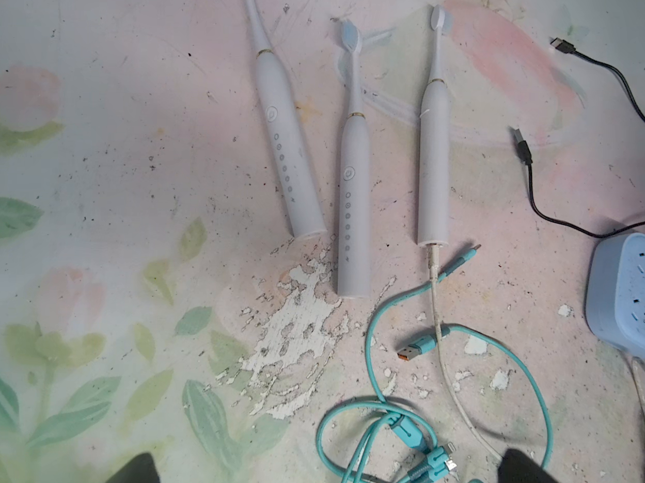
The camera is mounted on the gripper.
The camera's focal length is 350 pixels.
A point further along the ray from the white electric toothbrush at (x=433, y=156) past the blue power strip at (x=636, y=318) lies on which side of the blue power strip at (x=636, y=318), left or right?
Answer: right
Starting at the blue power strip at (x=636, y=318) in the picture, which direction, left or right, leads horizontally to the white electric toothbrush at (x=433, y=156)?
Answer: left
